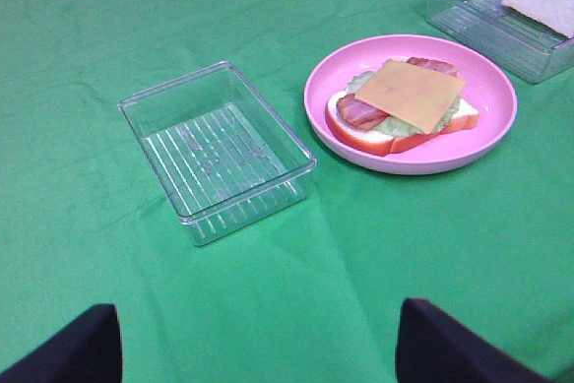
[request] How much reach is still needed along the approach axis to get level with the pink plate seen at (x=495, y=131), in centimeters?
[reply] I'd say 36.8 centimeters.
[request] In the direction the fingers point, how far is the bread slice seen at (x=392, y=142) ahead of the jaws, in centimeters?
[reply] 36.5 centimeters ahead.
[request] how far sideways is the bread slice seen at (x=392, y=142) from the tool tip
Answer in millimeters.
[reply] Estimate: 138 millimeters to the right.
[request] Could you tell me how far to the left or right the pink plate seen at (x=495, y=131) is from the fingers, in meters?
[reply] Something like 0.238 meters to the right.
